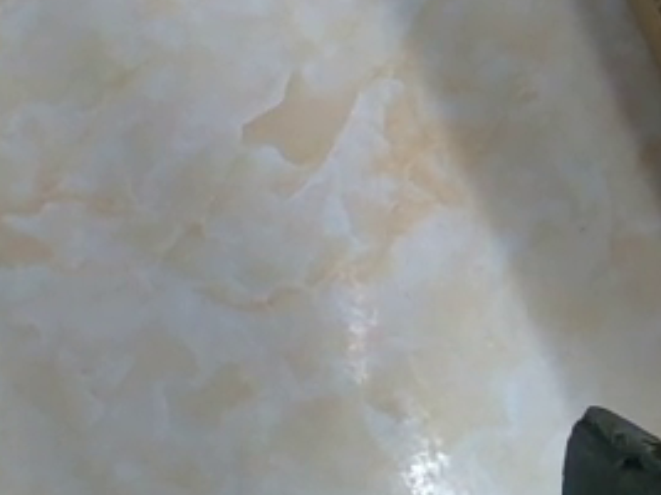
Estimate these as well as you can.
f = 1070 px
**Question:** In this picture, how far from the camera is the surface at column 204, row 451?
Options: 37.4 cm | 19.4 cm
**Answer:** 37.4 cm

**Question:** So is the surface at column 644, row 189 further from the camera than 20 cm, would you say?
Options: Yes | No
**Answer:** Yes

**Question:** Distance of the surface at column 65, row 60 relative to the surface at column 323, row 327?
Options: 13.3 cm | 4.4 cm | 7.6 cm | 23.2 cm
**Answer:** 13.3 cm

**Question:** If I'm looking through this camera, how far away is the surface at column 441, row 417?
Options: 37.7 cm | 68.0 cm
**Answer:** 37.7 cm

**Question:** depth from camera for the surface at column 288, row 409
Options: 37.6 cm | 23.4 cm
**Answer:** 37.6 cm

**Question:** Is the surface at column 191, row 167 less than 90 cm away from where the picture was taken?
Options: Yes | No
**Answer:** Yes

